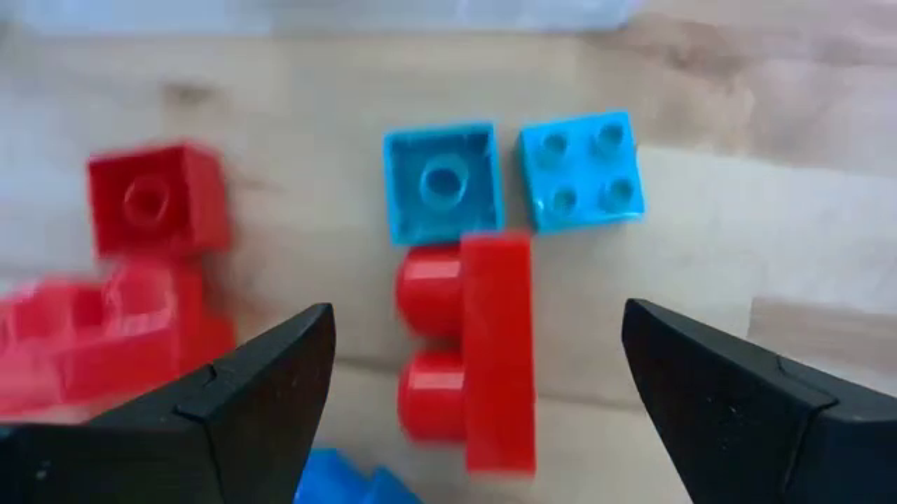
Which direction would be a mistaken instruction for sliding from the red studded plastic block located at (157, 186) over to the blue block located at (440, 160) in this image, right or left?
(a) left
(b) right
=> (a)
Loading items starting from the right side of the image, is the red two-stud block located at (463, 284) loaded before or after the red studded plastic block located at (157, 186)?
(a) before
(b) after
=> (a)
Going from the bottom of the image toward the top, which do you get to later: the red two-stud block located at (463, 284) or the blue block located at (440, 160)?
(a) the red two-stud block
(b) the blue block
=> (b)
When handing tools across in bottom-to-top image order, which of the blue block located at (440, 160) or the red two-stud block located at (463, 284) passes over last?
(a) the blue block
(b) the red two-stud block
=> (a)
